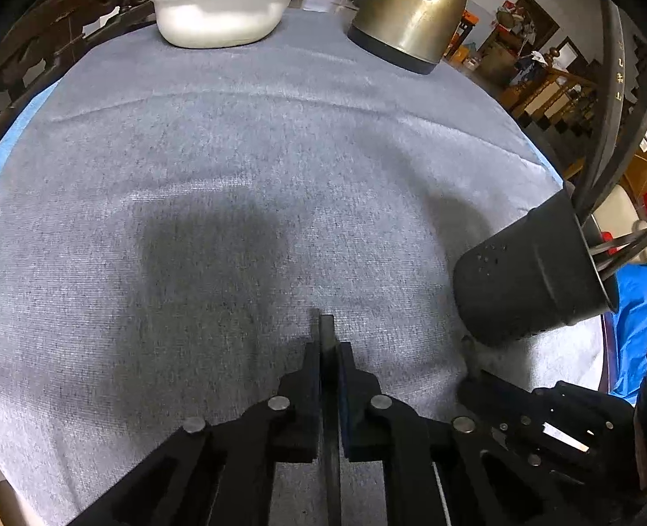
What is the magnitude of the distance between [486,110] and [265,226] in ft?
1.57

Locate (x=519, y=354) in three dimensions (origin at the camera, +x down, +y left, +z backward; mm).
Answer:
(72, -160, -167)

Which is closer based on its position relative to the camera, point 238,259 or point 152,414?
point 152,414

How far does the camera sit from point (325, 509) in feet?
0.30

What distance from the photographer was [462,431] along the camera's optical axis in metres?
0.06

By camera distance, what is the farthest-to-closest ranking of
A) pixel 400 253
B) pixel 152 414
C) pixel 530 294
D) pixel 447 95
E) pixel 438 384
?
pixel 447 95 > pixel 400 253 > pixel 438 384 > pixel 530 294 > pixel 152 414

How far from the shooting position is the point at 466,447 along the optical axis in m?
0.05

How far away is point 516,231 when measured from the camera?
123mm

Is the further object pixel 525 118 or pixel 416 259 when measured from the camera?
pixel 525 118

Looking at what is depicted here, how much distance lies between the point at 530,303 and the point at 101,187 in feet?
0.84

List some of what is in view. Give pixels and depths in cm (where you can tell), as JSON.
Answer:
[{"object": "metal kettle", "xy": [412, 19]}, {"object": "round table", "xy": [245, 165], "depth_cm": 15.6}]

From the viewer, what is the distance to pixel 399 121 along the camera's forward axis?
0.760 ft

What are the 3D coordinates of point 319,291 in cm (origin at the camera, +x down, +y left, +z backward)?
(1.5, 0.2, -13.8)

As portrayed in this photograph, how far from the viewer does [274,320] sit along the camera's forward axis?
0.12m

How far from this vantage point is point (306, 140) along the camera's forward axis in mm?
180

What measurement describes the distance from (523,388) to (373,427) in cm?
18.0

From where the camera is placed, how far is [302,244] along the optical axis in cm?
14.6
